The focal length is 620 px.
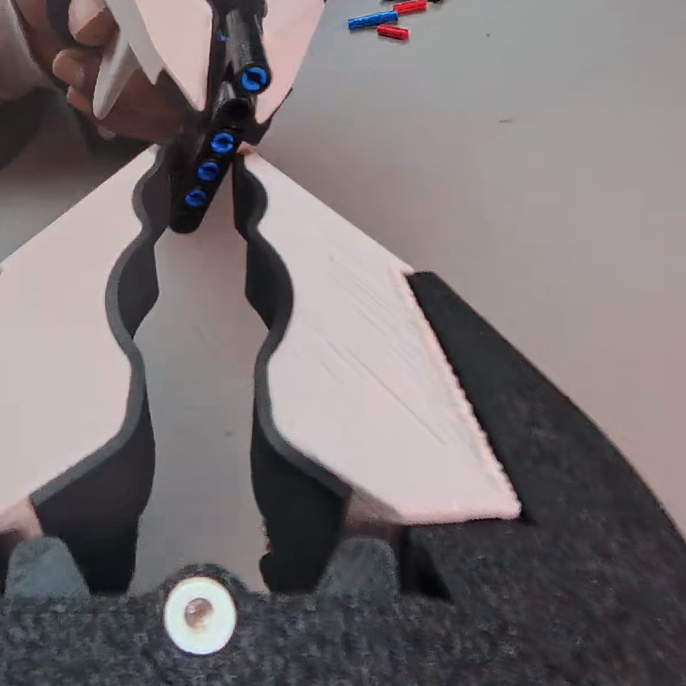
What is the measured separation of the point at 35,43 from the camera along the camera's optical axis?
249 mm

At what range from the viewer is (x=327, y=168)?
253mm

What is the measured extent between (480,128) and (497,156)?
0.02 metres

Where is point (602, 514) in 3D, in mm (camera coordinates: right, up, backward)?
(25, -16, -75)

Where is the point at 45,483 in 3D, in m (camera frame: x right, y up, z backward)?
(-0.031, -0.015, -0.065)

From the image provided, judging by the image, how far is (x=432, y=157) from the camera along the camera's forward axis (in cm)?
24.6

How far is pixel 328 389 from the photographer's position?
8.1cm

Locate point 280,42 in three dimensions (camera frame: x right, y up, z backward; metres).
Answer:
(-0.014, 0.073, -0.141)

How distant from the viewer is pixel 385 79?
0.27m

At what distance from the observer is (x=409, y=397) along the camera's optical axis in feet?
0.27

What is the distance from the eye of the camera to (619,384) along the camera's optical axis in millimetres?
197

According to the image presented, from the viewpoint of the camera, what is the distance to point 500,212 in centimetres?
23.0

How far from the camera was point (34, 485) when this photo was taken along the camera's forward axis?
6.5 centimetres
